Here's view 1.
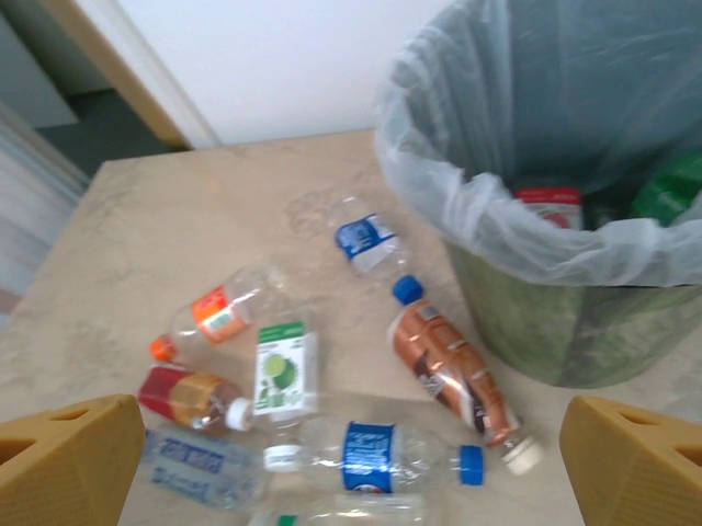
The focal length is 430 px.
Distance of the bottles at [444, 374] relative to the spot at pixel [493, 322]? 0.070 m
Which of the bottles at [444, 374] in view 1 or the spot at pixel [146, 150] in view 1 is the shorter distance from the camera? the bottles at [444, 374] in view 1
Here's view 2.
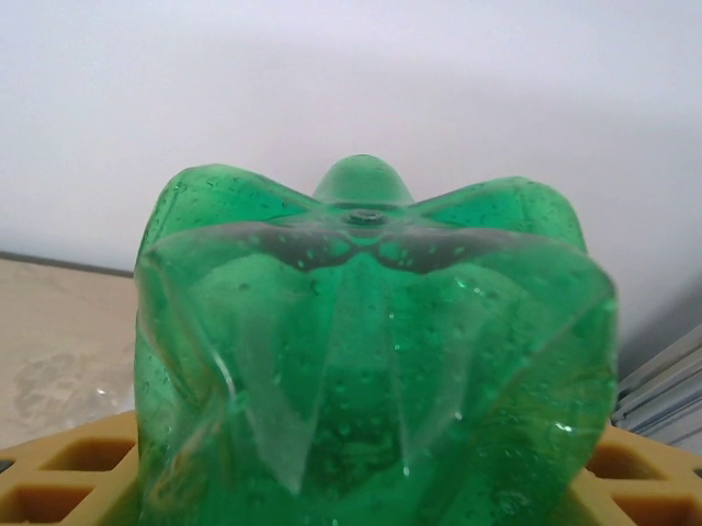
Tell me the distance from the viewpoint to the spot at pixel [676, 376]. 0.498 m
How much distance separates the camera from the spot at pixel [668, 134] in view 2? 0.355 m
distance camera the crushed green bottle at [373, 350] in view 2 0.053 m
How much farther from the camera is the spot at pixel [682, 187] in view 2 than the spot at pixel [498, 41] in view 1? 0.087 m
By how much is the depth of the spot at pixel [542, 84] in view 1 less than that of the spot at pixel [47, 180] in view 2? 0.145 m
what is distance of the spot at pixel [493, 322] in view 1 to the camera 0.330 m
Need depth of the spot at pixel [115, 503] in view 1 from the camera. 0.085 m
